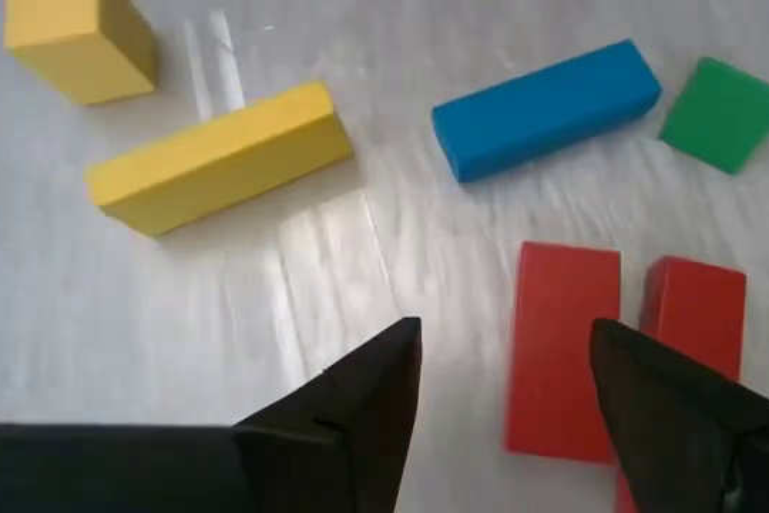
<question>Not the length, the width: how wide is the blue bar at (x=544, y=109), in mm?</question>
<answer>27 mm</answer>
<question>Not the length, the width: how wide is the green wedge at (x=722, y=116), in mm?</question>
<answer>31 mm</answer>
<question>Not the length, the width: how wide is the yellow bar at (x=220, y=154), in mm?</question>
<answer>27 mm</answer>
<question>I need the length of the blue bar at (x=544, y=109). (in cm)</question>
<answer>7.7 cm</answer>
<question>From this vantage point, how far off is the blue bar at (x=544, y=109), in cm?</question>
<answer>15.3 cm</answer>
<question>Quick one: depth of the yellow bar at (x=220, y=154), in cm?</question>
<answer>13.6 cm</answer>
